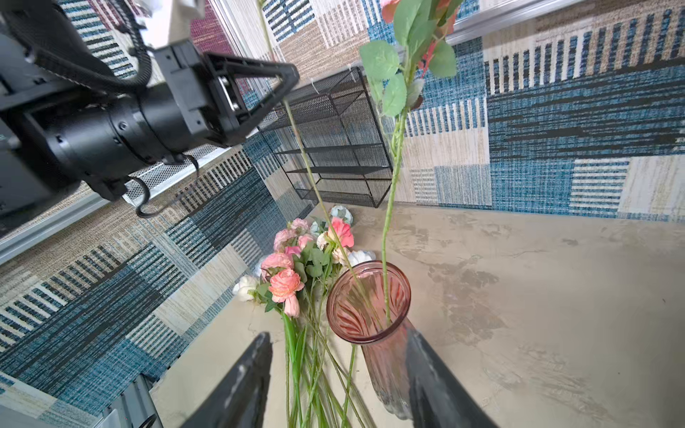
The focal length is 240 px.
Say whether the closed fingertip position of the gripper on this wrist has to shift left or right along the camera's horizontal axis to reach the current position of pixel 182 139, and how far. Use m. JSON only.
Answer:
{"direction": "left", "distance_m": 0.130}

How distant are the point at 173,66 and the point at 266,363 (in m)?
0.192

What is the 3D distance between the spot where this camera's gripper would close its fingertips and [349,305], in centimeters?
21.1

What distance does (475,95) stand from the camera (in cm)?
49.5

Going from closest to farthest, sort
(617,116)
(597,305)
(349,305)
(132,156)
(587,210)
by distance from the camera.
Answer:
1. (132,156)
2. (349,305)
3. (597,305)
4. (617,116)
5. (587,210)

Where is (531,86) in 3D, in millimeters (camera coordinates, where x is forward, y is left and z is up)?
(436, -349, 212)

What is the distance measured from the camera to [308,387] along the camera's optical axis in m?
0.434

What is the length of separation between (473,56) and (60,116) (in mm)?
580

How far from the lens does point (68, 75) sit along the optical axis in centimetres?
16.5

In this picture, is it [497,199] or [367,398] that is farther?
[497,199]

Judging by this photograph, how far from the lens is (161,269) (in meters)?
0.653

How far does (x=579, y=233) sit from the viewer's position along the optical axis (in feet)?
1.505

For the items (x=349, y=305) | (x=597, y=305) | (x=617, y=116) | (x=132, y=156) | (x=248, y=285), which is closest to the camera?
(x=132, y=156)

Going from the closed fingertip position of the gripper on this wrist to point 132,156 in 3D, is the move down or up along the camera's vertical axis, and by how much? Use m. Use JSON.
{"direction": "up", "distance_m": 0.092}

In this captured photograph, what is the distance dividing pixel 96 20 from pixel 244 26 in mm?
331

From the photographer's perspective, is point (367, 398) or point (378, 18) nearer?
point (367, 398)

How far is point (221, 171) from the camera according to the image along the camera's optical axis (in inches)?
29.33

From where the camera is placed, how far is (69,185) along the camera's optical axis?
191mm

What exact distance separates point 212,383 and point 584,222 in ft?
2.722

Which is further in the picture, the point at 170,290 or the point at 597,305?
the point at 170,290

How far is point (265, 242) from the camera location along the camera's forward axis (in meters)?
0.878

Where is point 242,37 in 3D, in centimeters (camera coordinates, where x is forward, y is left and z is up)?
(73.5, 29.5, 49.6)

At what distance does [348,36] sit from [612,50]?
461mm

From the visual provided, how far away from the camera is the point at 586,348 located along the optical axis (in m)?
0.332

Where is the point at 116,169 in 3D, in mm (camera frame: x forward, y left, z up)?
(196, 181, 32)

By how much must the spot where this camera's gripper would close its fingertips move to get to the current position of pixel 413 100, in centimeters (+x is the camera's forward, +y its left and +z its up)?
(9.6, -6.0, 13.2)

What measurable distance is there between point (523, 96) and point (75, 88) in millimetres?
618
